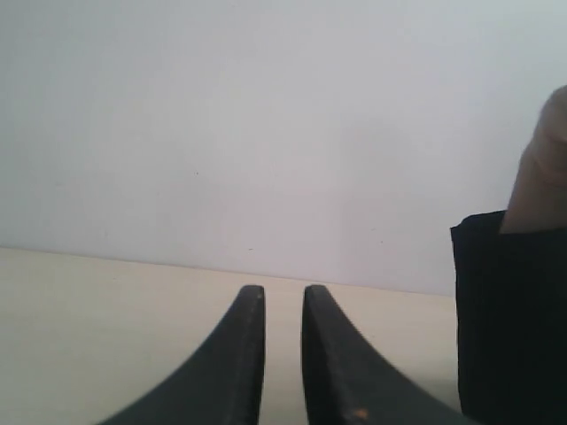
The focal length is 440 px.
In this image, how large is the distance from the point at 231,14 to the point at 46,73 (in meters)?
0.307

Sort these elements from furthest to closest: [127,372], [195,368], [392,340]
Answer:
1. [392,340]
2. [127,372]
3. [195,368]

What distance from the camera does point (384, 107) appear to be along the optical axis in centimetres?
63.9

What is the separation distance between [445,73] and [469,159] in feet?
0.426

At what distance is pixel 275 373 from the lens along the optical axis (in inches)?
19.41

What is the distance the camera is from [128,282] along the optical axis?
0.674 metres

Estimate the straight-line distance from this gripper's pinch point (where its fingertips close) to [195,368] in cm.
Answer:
4.6

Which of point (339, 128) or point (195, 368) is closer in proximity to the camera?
point (195, 368)

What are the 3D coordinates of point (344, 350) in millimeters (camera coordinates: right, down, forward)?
(12, 29, 83)

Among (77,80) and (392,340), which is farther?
(77,80)

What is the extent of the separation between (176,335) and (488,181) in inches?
19.27

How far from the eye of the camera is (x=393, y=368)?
3.01 inches

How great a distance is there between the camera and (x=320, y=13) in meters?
0.614

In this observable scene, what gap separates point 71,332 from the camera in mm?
539

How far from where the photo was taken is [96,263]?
731 millimetres

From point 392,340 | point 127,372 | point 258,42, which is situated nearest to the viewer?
point 127,372

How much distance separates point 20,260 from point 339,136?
0.553 metres

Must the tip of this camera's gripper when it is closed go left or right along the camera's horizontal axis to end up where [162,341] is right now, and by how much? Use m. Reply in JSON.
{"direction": "left", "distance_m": 0.145}

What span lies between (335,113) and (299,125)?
0.186 ft

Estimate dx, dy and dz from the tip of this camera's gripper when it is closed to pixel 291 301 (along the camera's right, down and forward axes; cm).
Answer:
(1.4, 12.6, 53.2)

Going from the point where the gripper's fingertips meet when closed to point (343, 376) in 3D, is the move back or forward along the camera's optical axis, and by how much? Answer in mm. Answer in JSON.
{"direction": "back", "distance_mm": 46}

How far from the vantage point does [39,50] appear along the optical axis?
0.677 meters

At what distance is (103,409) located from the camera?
1.387 feet

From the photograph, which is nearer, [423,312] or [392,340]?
[392,340]

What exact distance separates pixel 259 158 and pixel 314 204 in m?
0.116

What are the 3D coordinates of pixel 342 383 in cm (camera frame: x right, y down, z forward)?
(1.0, 3.1, 7.2)

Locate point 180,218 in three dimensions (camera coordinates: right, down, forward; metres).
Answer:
(-0.170, 0.037, 0.728)
